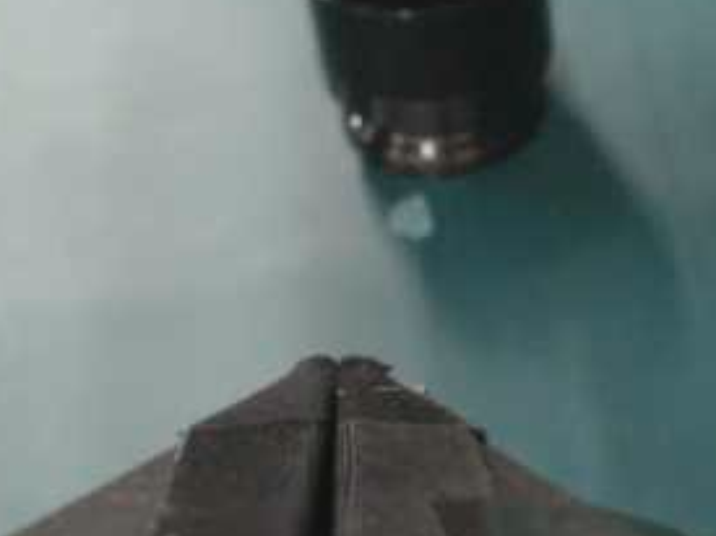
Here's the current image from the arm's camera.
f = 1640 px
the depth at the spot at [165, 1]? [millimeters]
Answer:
about 600 millimetres
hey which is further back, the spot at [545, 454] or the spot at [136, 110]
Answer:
the spot at [136, 110]
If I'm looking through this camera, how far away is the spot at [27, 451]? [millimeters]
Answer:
about 453 millimetres
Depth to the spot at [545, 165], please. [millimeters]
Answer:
about 504 millimetres
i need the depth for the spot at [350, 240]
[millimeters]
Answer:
about 493 millimetres
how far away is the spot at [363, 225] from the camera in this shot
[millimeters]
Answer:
about 497 millimetres
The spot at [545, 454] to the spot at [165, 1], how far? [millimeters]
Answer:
about 258 millimetres
